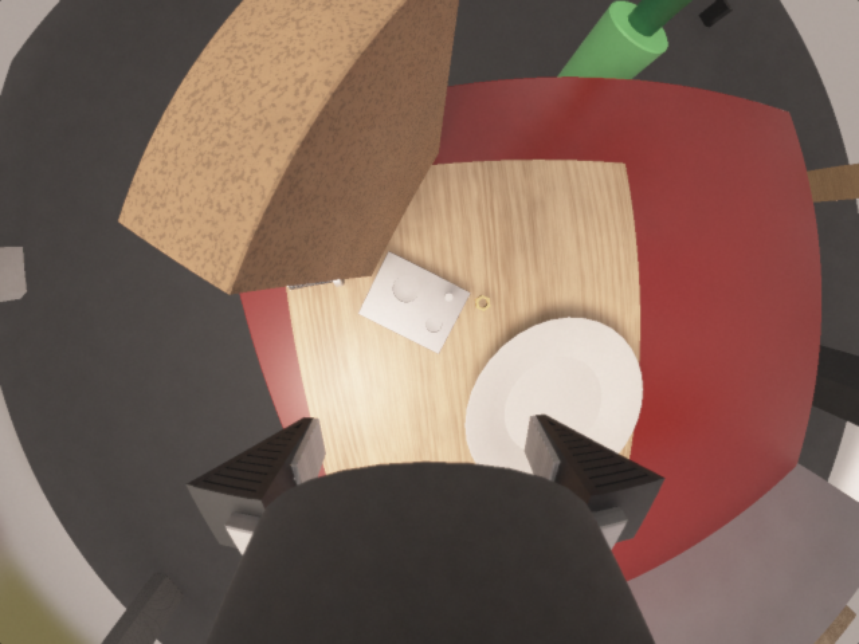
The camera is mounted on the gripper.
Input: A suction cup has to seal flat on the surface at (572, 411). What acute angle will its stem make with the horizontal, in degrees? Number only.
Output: 90
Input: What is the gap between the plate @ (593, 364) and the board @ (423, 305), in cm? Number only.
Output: 4
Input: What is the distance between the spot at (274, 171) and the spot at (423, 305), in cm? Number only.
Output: 23
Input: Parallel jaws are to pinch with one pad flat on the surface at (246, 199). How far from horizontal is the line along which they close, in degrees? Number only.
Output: 90
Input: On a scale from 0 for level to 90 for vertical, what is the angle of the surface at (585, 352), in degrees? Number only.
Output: 24
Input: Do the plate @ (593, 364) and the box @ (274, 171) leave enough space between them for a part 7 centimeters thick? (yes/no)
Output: yes
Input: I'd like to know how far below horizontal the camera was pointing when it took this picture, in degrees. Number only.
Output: 81
